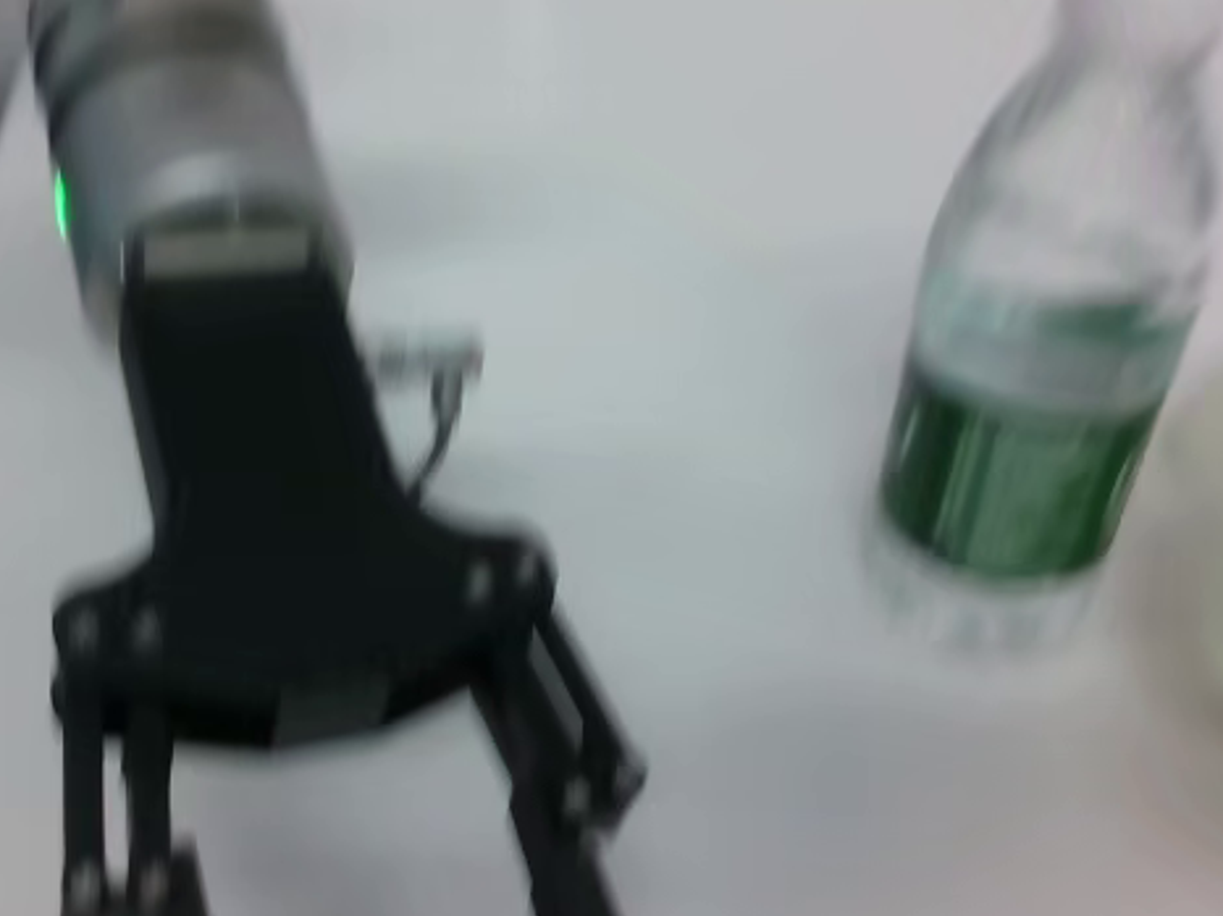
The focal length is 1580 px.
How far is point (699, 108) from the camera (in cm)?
61.4
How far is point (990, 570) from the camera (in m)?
0.388
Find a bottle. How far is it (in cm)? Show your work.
Position in the image: (1064, 274)
Edge pixels: (938, 225), (1192, 318)
Apparent size = √((1192 - 938)² + (318 - 225)²) = 270 px
Actual size ≈ 5.7 cm
Depth = focal length × actual size / apparent size = 1580 × 5.7 / 270 = 33.4 cm
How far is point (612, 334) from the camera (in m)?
0.514
